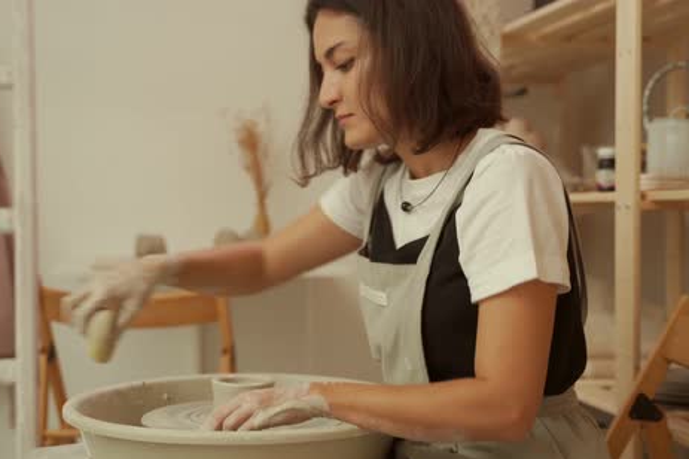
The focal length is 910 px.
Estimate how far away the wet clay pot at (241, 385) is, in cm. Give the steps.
Edges: (212, 401), (274, 380)
True size ~ 8.4 cm
Size in pixels = sqrt((274 - 212)**2 + (401 - 380)**2) = 65 px
Depth = focal length * true size / size in pixels = 910 * 8.4 / 65 = 117.6 cm
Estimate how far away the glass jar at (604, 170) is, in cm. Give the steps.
Edges: (605, 146), (604, 190)
True size ~ 9.8 cm
Size in pixels = sqrt((605 - 604)**2 + (190 - 146)**2) = 44 px
Depth = focal length * true size / size in pixels = 910 * 9.8 / 44 = 202.7 cm
